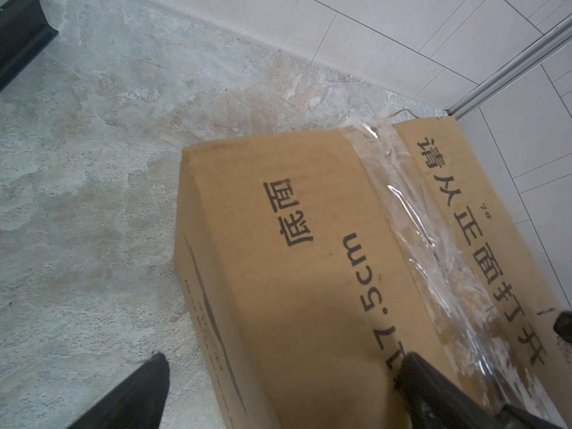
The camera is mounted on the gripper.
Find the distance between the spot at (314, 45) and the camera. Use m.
0.475 m, roughly.

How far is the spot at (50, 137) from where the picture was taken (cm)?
23.3 cm, roughly.

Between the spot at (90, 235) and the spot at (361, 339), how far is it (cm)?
Somewhere around 24.6 cm.

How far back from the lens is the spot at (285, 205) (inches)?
Estimated at 3.8 in.

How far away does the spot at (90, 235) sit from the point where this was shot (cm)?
Depth: 21.6 cm.

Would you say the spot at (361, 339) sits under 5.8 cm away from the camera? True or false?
False.

